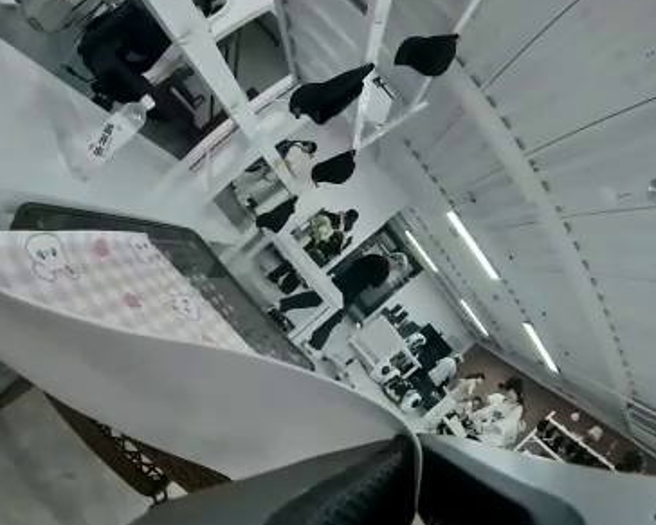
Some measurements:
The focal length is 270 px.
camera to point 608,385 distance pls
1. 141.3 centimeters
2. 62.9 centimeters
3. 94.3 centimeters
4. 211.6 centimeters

4. 211.6 centimeters

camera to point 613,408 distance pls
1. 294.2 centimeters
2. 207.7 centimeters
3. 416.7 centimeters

2. 207.7 centimeters

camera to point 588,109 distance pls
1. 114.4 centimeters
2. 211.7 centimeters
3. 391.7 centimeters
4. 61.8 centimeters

1. 114.4 centimeters

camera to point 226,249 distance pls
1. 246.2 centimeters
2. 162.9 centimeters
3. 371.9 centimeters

2. 162.9 centimeters

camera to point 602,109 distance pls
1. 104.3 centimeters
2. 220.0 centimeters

1. 104.3 centimeters

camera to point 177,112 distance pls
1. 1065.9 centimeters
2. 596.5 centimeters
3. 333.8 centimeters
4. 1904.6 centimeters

3. 333.8 centimeters

